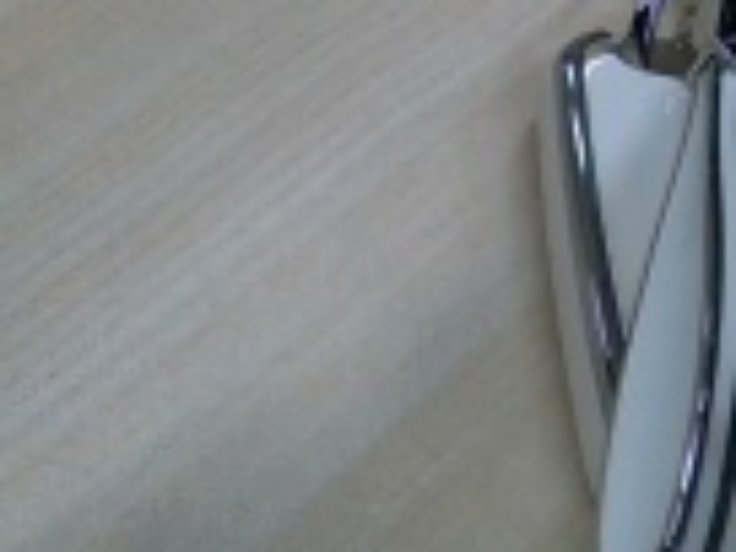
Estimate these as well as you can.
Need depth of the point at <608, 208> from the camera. 14.6 cm
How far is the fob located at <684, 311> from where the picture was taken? 12.7 cm
